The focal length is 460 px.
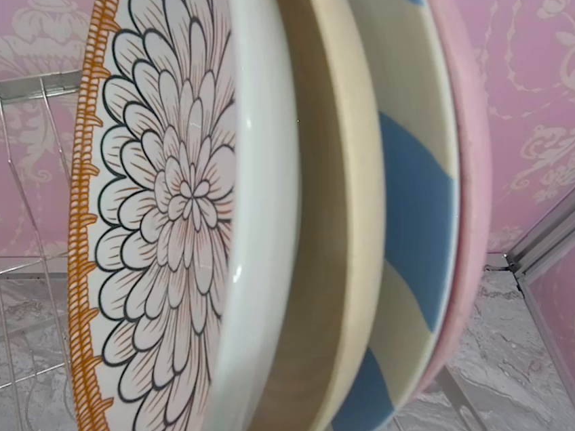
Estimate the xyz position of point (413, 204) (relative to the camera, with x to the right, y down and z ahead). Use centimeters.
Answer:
(2.9, -0.2, 11.0)

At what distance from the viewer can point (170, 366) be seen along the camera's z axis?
18.2cm

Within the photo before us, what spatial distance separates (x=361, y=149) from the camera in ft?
0.309

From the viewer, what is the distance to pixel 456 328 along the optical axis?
11.2cm

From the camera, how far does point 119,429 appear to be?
0.183m

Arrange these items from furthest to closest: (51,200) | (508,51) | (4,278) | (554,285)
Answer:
(554,285), (4,278), (51,200), (508,51)

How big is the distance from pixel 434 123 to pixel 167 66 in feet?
0.427

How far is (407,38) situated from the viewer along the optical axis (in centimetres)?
10.8

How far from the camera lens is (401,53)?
11.0 cm

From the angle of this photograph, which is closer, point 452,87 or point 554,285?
point 452,87

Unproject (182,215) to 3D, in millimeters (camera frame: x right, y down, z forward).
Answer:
(-45, 0, 191)

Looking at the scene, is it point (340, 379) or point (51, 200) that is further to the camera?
point (51, 200)

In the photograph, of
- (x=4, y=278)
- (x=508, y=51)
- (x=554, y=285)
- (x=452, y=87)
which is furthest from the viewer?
(x=554, y=285)

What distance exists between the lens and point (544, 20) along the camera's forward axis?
0.410 m

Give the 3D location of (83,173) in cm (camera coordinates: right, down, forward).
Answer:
(-11.0, -2.1, 23.5)

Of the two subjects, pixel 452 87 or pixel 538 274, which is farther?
pixel 538 274

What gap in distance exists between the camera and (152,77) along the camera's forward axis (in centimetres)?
20.4

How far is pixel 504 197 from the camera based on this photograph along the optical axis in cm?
60.6

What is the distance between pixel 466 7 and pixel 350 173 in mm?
354

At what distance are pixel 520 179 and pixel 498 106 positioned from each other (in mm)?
141

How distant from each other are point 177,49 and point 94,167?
85 millimetres

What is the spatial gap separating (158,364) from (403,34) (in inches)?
5.88

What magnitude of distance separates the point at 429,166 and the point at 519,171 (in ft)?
1.707
